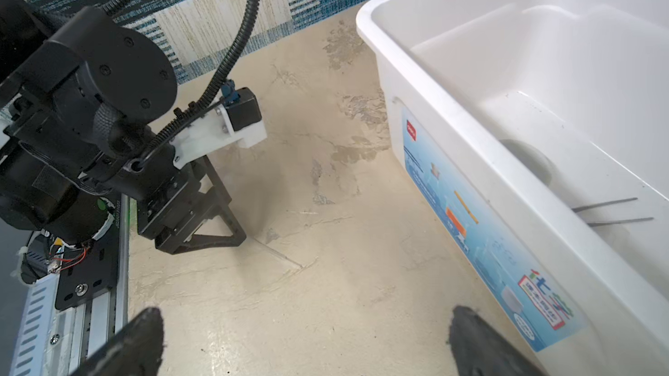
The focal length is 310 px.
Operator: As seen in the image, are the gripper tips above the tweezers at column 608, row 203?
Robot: no
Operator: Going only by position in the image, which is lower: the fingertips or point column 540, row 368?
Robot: point column 540, row 368
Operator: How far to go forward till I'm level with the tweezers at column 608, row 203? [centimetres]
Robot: 17.4
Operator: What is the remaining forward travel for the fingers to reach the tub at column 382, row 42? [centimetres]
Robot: 18.8
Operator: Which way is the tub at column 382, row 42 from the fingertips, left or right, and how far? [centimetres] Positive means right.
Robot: 6.2
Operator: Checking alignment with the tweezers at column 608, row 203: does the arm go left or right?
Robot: right
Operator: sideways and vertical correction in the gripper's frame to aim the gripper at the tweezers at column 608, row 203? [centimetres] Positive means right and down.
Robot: 28.7, 8.1
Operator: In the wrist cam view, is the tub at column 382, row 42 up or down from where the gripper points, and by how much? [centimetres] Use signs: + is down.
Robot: -5.3
